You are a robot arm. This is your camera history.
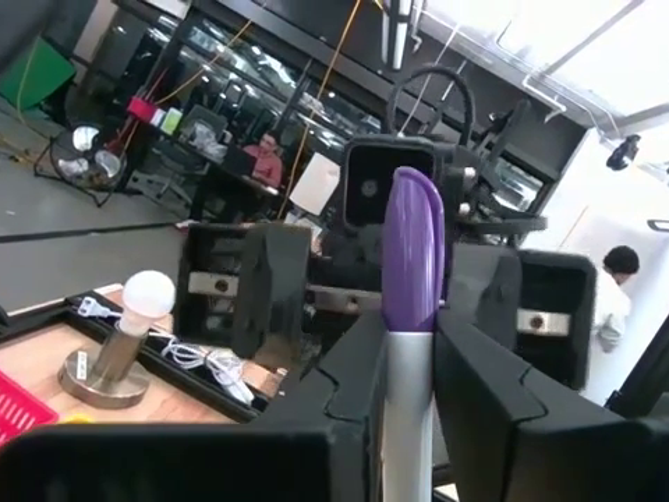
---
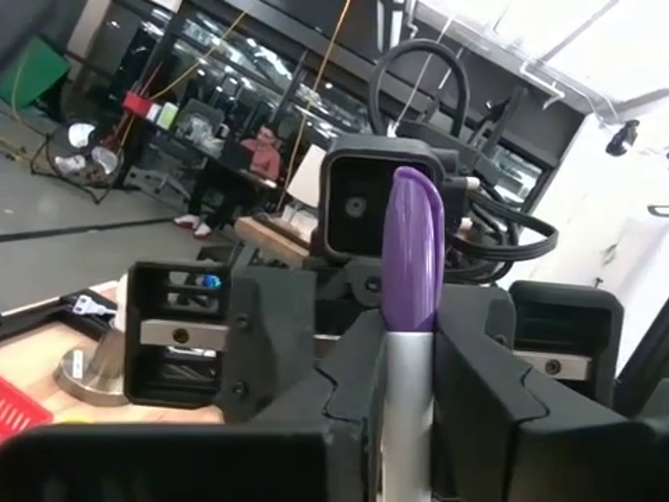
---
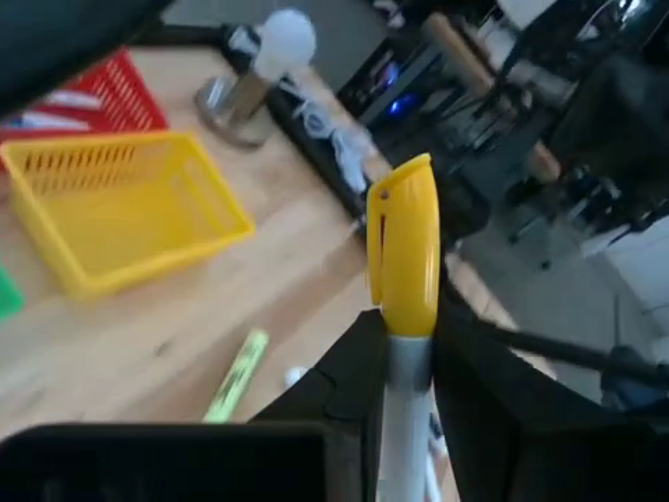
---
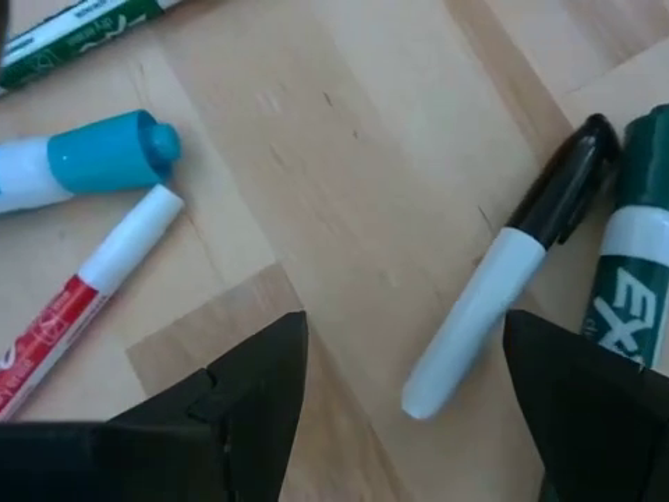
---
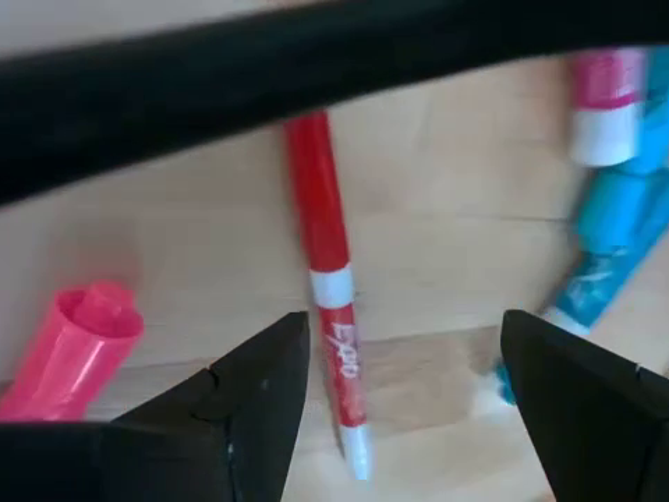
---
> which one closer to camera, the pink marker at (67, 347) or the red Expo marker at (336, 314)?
pink marker
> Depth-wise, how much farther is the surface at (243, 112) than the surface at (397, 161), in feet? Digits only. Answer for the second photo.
14.1
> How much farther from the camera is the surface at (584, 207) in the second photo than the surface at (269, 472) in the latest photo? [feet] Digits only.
12.7
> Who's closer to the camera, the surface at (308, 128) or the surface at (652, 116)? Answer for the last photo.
surface at (308, 128)
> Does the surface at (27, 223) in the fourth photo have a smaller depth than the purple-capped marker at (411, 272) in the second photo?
No
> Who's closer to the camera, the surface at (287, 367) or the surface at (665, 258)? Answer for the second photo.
surface at (287, 367)
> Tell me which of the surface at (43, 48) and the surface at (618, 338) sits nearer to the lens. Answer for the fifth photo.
surface at (43, 48)
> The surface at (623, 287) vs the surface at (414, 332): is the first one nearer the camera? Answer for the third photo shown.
No
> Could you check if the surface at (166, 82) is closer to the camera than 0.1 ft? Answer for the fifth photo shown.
No
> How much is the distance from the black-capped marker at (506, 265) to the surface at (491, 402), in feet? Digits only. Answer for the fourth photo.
0.1
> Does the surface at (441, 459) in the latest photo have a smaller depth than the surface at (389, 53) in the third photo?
Yes
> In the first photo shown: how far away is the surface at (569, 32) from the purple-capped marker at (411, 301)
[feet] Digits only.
13.8
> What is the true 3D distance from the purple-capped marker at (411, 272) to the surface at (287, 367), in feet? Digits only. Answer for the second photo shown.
0.2
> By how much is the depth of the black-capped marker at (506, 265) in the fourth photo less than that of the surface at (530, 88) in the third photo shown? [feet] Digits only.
0.6
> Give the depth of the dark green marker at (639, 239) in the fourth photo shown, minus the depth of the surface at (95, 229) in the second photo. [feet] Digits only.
-11.2
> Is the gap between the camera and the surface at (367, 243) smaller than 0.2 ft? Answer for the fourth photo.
No
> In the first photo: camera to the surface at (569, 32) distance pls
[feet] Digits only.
11.3
